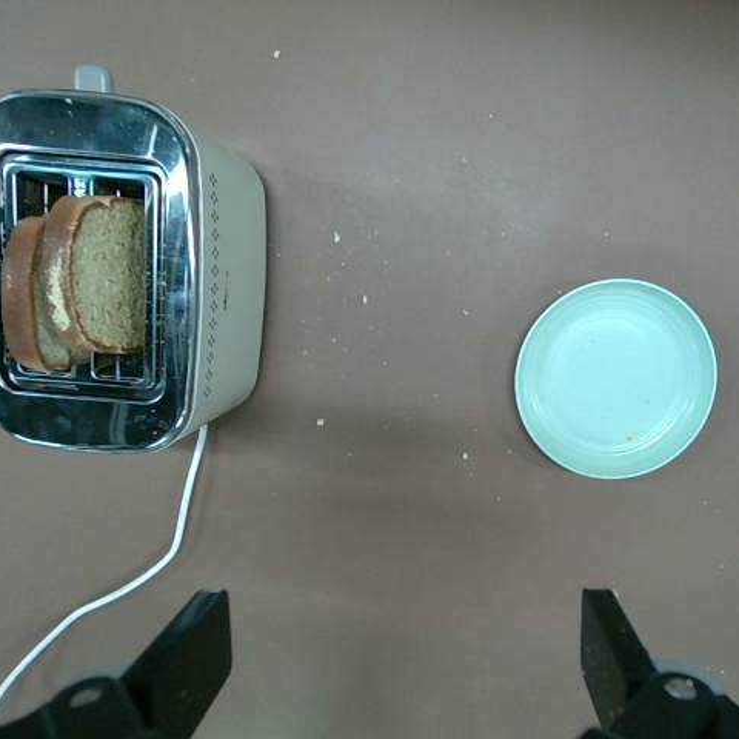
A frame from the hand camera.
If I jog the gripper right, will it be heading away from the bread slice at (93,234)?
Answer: yep
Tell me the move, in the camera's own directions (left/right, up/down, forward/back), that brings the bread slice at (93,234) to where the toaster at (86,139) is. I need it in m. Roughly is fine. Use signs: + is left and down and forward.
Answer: 0.01, -0.07, 0.01
